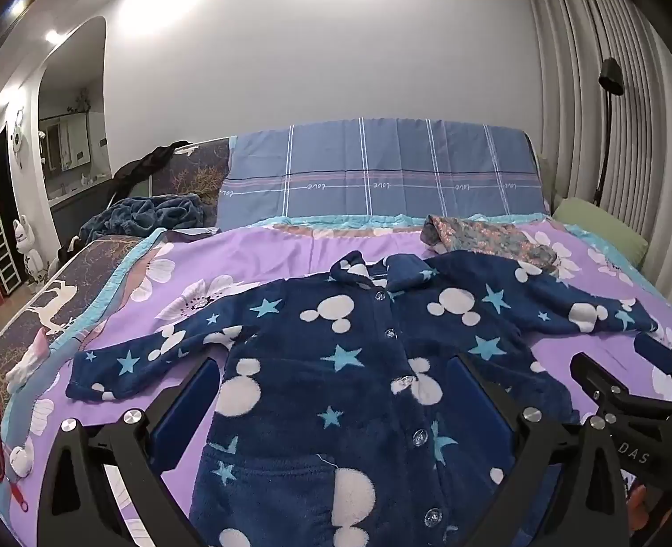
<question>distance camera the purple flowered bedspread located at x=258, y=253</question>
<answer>73.3 cm</answer>
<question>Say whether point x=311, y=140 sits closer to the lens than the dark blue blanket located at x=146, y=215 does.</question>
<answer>No</answer>
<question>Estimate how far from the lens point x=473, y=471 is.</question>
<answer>17.6 cm</answer>
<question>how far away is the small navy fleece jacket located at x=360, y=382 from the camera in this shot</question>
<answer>29.6 cm</answer>
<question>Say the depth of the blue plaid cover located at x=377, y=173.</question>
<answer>103.5 cm</answer>
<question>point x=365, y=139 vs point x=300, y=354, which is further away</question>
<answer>Point x=365, y=139</answer>
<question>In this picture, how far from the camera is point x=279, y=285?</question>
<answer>49.1 cm</answer>
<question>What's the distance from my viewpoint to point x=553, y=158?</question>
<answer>112.7 cm</answer>
